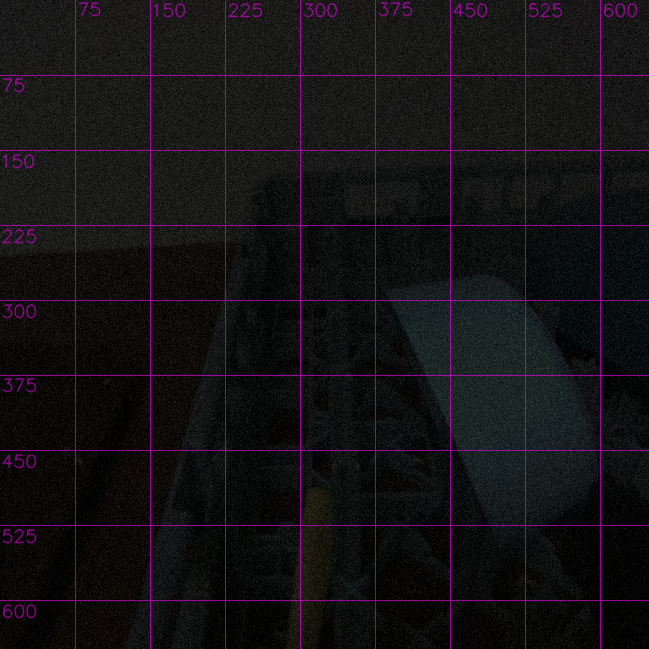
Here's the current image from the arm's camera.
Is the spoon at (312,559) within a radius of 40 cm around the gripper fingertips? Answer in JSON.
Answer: {"answer": true}
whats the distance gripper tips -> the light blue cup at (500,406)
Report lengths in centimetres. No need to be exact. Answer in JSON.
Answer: {"answer_cm": 13}
